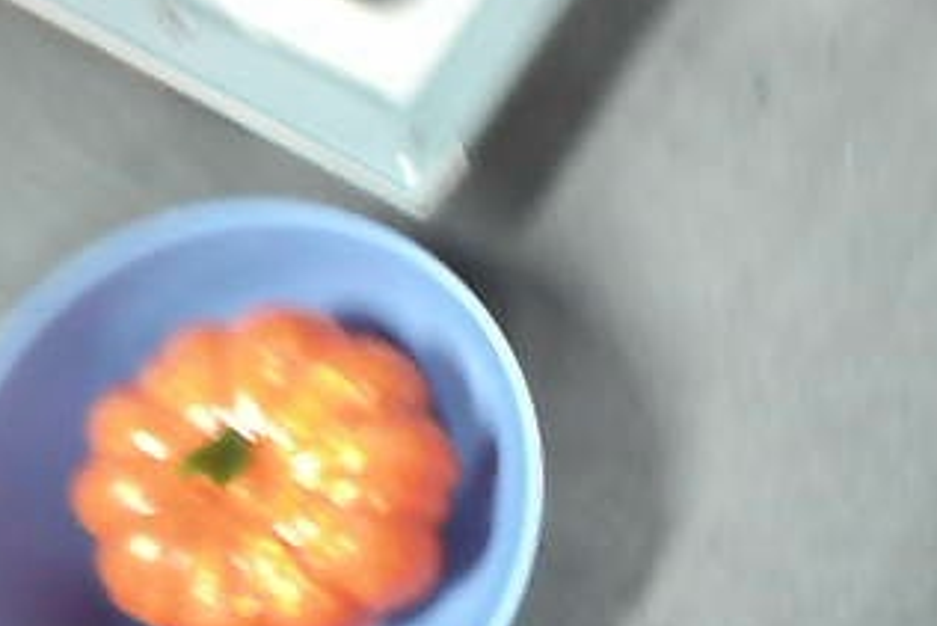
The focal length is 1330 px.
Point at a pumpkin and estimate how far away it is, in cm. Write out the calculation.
Position in the image: (265, 485)
Endpoints: (94, 555), (433, 419)
Apparent size = sqrt((433 - 94)**2 + (555 - 419)**2) = 365 px
Real size ~ 7.9 cm
Distance = focal length * real size / apparent size = 1330 * 7.9 / 365 = 28.8 cm
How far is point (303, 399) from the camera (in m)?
0.291
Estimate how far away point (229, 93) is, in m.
0.331
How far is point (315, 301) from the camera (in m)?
0.333
